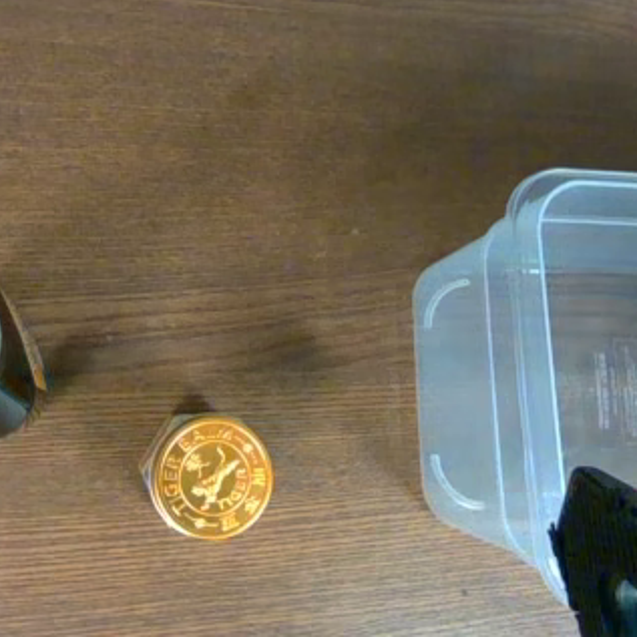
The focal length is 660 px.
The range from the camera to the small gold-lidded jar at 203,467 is 21.0 cm.
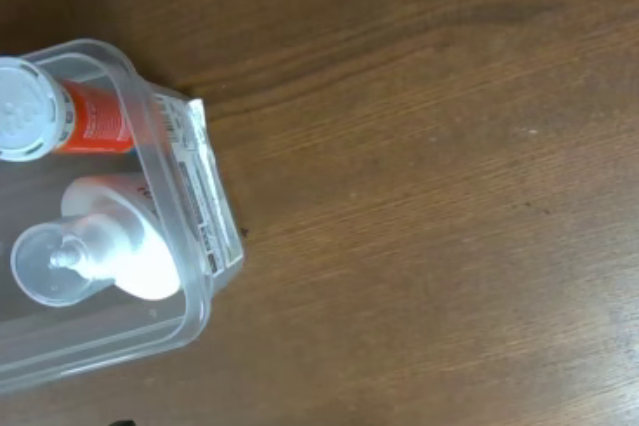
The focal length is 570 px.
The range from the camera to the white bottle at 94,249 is 20.6 cm.
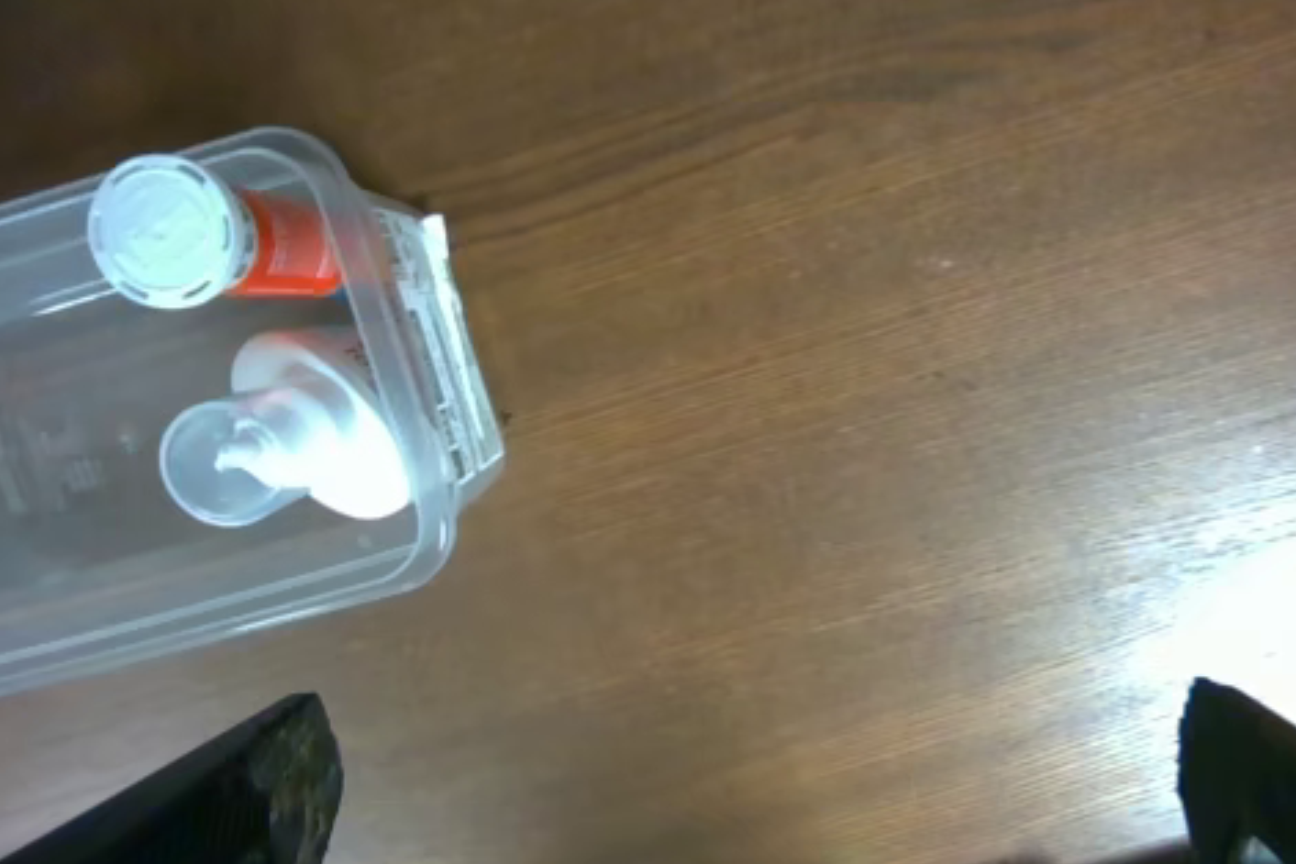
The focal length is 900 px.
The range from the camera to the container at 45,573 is 36.9 cm.
